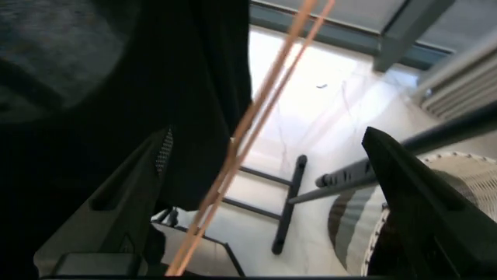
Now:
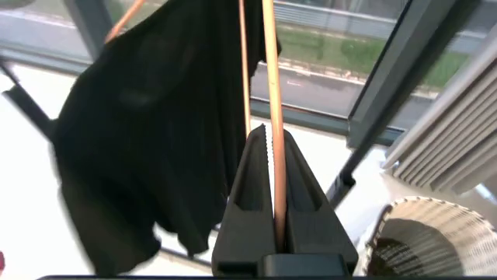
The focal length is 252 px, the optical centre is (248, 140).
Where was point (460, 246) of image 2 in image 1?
[484, 200]
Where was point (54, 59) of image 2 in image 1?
out of view
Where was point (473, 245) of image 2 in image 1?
out of view
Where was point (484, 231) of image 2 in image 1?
out of view
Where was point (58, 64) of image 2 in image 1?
out of view
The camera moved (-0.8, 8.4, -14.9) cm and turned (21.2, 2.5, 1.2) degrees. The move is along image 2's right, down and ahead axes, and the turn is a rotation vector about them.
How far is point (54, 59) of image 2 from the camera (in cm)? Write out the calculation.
Same point in image 1: out of view, so can't triangulate
Estimated depth: about 156.7 cm
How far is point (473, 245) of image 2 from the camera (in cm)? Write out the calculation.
Same point in image 1: out of view, so can't triangulate
Estimated depth: about 79.3 cm
